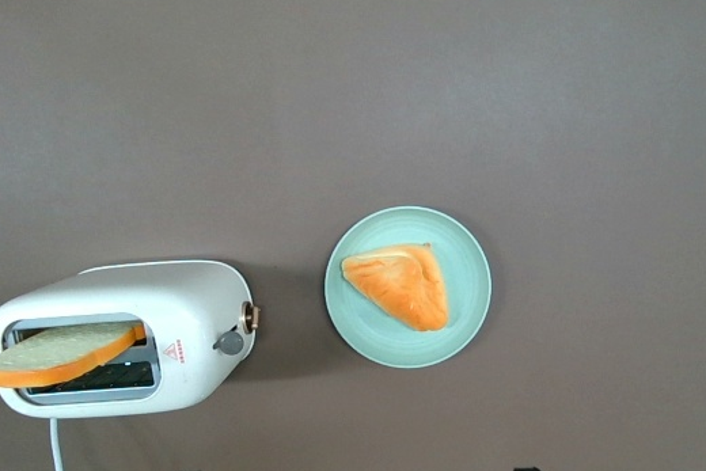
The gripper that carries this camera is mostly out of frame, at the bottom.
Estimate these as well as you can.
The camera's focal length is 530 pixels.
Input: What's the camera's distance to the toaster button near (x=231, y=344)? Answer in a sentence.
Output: From the lens, the toaster button near (x=231, y=344) is about 51.7 centimeters away.
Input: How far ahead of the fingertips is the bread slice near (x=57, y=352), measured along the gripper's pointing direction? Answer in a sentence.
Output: The bread slice near (x=57, y=352) lies ahead of the gripper tips, along the gripper axis, by 30.5 centimeters.
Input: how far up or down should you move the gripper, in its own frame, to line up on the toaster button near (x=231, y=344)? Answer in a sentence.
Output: The up/down move of the end effector in its own frame that lines it up with the toaster button near (x=231, y=344) is 5.2 centimeters down.
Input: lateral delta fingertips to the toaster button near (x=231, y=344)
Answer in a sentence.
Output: Centering the tool tip on the toaster button near (x=231, y=344) calls for a sideways translation of 15.6 centimeters to the left.
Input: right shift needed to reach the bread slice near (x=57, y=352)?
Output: no
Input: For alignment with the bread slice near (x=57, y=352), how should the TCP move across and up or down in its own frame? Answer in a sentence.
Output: Aligning the claw with the bread slice near (x=57, y=352) in the tool frame takes 29.6 centimeters to the left and 4.7 centimeters down.
